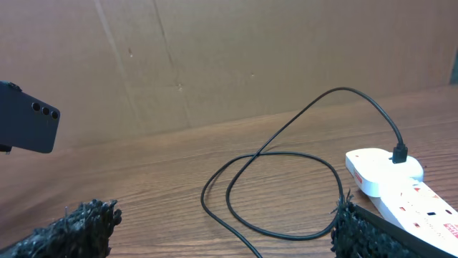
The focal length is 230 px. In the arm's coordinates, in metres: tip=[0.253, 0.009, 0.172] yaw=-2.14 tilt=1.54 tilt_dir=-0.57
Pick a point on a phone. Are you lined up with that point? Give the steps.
Phone: pixel (29, 117)
Going straight down, the gripper lands: below the image
Gap right in the image ≈ -0.292 m
Gap up in the image ≈ 0.234 m
Image right, in the arm's axes = (cos(yaw), sin(yaw)) = (cos(-2.14), sin(-2.14)) = (-0.539, -0.842)
Image up, in the arm's axes = (-sin(yaw), cos(yaw)) = (0.842, -0.539)
Move = gap right × image right + gap up × image up = -0.292 × (-0.539, -0.842) + 0.234 × (0.842, -0.539) = (0.354, 0.120) m
New position = tip + move = (0.253, 0.009) + (0.354, 0.120) = (0.607, 0.129) m
Distance to move = √(0.354² + 0.120²) = 0.374 m
Lined up (within 0.02 m)? 0.374 ≥ 0.02, so no
